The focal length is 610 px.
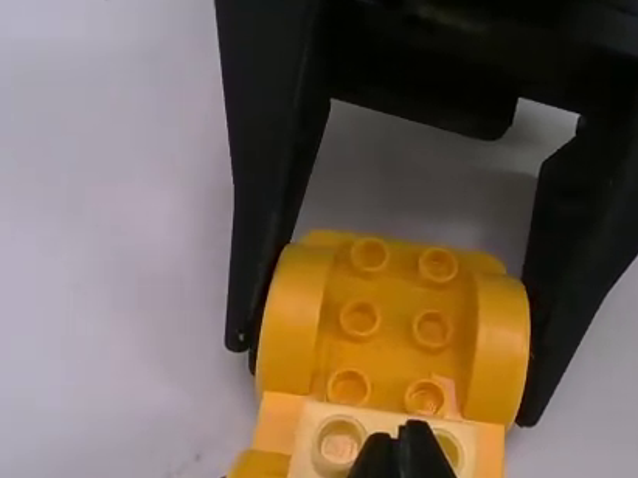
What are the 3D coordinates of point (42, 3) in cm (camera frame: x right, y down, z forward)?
(-9.1, -7.8, 21.4)

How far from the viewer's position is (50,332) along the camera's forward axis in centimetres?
15.4

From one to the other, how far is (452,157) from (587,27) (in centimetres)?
7.7

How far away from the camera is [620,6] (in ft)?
0.36

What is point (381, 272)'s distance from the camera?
0.14m

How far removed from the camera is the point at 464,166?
0.601 ft

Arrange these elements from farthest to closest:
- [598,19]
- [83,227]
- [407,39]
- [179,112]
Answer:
1. [179,112]
2. [83,227]
3. [407,39]
4. [598,19]

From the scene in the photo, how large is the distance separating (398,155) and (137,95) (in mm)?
82

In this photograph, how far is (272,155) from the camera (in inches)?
4.81

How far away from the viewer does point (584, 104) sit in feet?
0.44

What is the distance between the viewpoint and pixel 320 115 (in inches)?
6.04

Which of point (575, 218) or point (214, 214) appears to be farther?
point (214, 214)

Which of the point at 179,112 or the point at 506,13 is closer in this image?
the point at 506,13

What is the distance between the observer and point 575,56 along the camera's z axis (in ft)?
0.38

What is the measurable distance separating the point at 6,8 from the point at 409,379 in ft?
0.59

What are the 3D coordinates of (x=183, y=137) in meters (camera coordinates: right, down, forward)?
(-0.039, -0.030, 0.186)

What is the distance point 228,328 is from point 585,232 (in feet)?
0.26

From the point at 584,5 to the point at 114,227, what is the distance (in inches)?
5.01

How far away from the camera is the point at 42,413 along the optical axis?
5.68 inches

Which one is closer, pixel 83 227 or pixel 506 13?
pixel 506 13

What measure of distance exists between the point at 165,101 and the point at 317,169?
0.05 meters

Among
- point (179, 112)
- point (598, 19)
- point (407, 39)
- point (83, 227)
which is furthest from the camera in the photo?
point (179, 112)

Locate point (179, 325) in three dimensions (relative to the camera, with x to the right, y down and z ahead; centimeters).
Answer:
(-3.4, 2.1, 15.6)
